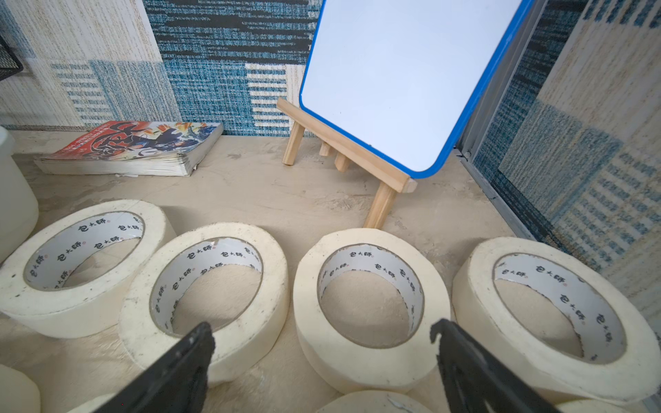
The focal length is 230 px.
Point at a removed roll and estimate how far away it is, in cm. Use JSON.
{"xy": [356, 367], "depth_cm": 14.0}
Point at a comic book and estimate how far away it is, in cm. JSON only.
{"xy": [129, 148], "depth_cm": 35.1}
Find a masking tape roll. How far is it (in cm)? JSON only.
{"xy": [60, 311], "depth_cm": 16.1}
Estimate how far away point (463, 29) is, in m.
0.17
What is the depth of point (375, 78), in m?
0.23
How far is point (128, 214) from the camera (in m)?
0.23
